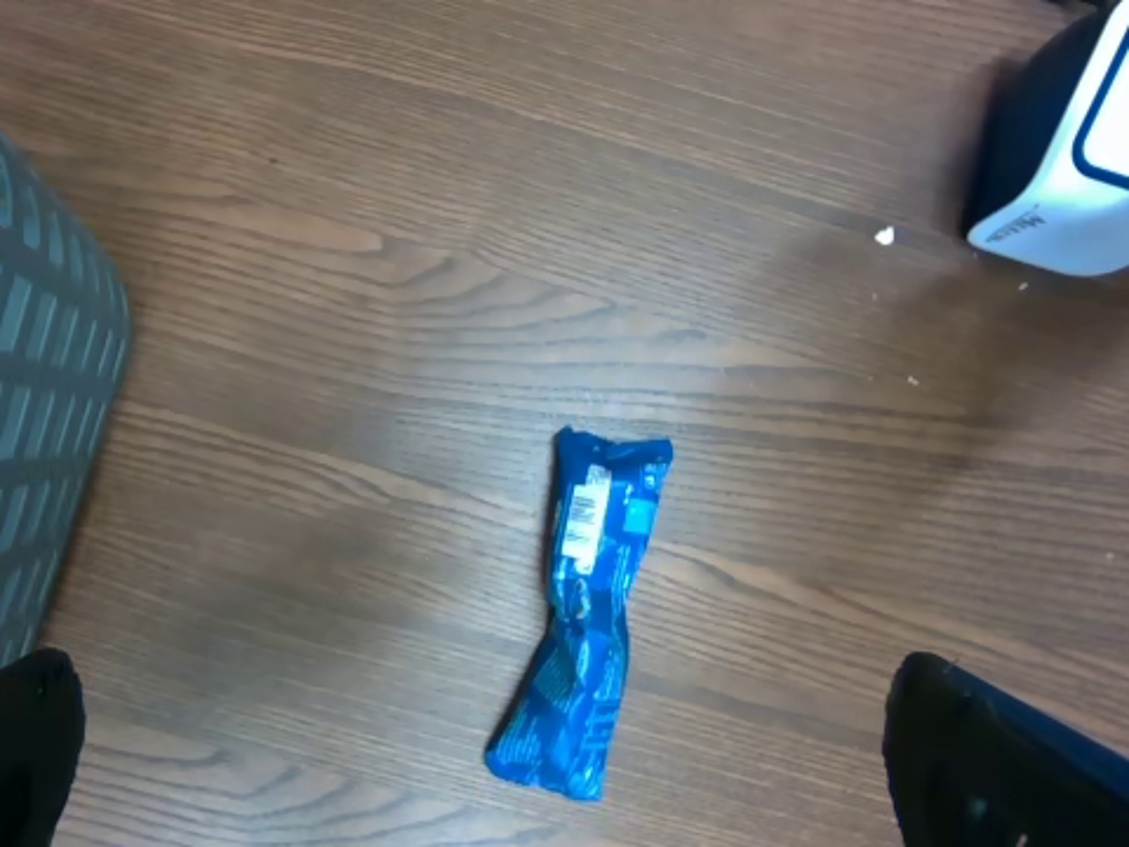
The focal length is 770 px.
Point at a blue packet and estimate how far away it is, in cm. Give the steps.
Pixel: (551, 742)
Opposite edges: (541, 787), (613, 444)
Size in the image = sqrt((613 - 541)^2 + (787 - 444)^2) = 350 px
True size: about 18.0 cm
Distance = focal length * true size / size in the image = 770 * 18.0 / 350 = 39.6 cm
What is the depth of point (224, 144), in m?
0.412
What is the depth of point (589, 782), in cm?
38.8
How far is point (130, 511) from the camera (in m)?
0.399
